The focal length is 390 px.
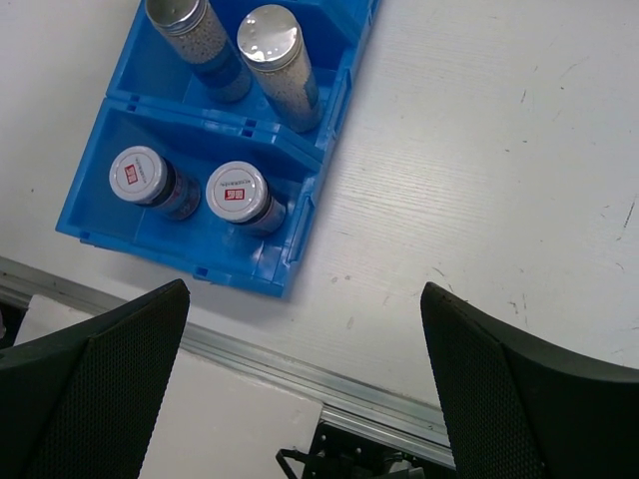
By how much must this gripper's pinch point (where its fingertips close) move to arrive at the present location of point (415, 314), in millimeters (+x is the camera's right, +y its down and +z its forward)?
(113, 60, 284)

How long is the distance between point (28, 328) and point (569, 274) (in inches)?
26.04

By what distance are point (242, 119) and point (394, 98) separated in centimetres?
19.9

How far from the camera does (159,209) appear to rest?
1.448 feet

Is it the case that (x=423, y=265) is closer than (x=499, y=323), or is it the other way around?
(x=499, y=323)

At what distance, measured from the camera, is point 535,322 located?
1.349 feet

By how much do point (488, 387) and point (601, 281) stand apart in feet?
1.34

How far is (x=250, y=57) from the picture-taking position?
345 millimetres

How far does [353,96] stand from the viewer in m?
0.48

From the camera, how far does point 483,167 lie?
444 millimetres

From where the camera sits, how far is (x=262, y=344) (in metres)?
0.46

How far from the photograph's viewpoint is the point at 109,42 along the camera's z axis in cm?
56.0

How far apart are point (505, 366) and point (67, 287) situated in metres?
0.57

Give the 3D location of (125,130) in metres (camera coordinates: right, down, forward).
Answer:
(-0.220, -0.130, 0.439)

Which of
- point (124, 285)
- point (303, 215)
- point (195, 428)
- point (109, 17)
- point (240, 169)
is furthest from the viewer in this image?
point (109, 17)

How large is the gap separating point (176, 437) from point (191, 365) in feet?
0.27

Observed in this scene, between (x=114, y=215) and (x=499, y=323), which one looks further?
(x=114, y=215)

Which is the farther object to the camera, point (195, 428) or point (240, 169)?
point (195, 428)

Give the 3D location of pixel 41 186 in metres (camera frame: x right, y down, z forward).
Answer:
(-0.392, -0.084, 0.544)

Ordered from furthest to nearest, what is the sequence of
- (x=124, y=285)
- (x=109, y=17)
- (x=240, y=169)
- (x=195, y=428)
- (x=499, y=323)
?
(x=109, y=17) > (x=124, y=285) > (x=195, y=428) > (x=240, y=169) > (x=499, y=323)

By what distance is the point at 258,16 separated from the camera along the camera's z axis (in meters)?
0.35

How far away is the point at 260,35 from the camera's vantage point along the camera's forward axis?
0.35 m

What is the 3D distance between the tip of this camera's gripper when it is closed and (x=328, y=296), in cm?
30.7

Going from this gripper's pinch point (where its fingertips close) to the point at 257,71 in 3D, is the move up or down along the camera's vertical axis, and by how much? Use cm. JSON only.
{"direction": "up", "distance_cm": 17.8}

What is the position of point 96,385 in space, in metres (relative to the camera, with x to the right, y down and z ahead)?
(-0.051, 0.032, 0.089)

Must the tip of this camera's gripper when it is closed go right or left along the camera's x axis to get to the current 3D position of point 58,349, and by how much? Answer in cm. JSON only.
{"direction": "left", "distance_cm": 4.9}

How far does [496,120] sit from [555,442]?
1.490 ft
